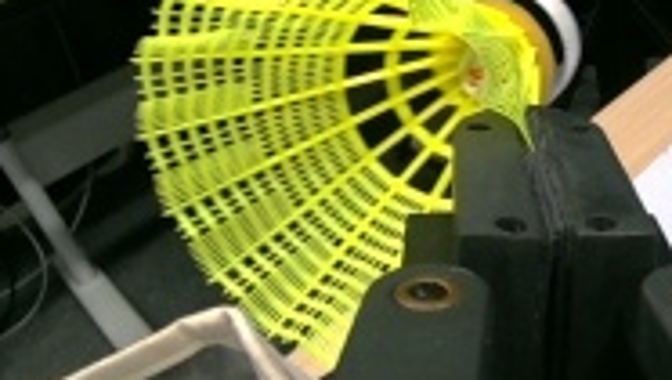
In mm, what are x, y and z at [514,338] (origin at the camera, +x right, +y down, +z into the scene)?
(19, 16, 83)

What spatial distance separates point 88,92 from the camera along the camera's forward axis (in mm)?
1622

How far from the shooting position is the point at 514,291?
3.24 inches

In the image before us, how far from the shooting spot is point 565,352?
83mm

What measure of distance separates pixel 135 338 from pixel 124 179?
63.3 centimetres

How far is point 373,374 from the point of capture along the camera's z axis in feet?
0.21

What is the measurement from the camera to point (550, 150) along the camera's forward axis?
0.10 meters

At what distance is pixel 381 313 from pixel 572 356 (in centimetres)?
2.4

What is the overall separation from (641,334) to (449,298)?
19 mm

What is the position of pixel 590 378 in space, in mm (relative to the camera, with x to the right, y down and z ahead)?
(28, 20, 82)

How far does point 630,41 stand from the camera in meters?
1.52

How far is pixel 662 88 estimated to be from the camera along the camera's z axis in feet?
2.08

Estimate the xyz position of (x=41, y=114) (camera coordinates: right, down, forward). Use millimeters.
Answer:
(-545, -144, 1589)

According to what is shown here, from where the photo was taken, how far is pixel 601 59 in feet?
5.19

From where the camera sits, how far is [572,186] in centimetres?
9.1

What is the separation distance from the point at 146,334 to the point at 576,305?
1566mm

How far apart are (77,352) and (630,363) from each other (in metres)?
1.66
